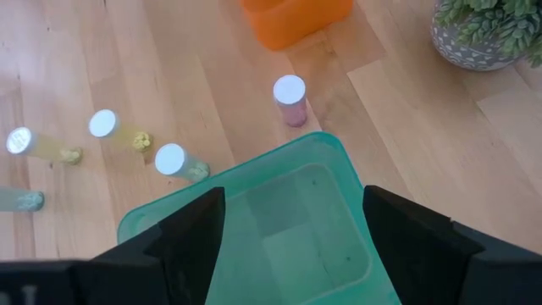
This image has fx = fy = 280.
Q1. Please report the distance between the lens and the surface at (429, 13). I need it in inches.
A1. approx. 11.4in

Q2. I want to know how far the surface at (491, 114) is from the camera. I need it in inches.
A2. approx. 10.0in

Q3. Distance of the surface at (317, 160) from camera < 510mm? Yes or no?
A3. yes

